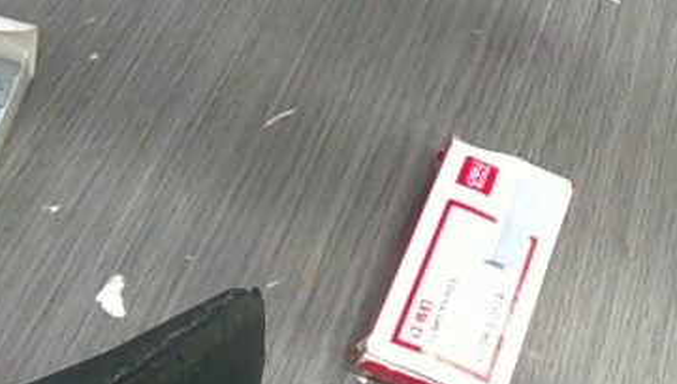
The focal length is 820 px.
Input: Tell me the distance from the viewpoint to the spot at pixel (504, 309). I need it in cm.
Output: 20.3 centimetres
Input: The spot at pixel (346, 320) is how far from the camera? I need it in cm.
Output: 21.4 centimetres
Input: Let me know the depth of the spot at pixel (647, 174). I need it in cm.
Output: 24.5 centimetres
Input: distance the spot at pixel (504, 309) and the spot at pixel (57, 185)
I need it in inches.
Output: 4.6 inches
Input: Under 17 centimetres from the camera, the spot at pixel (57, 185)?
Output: no
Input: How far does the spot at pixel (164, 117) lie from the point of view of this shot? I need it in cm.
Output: 23.2 centimetres
